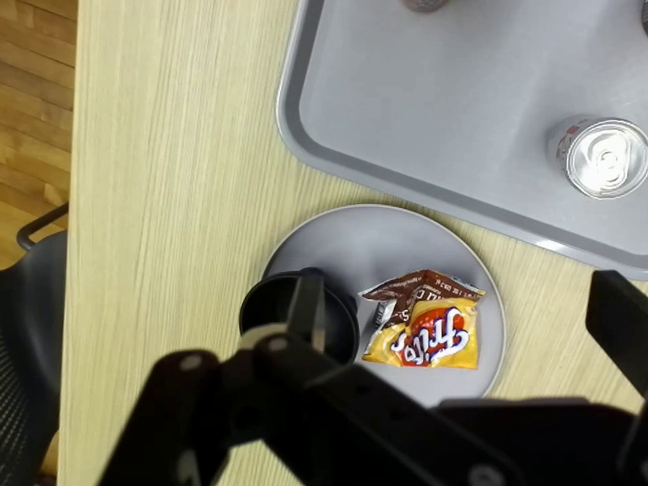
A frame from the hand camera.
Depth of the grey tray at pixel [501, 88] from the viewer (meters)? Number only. 0.423
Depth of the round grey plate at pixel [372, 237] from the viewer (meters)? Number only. 0.497
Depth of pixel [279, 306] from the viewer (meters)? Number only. 0.527
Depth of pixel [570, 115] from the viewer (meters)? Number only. 0.413
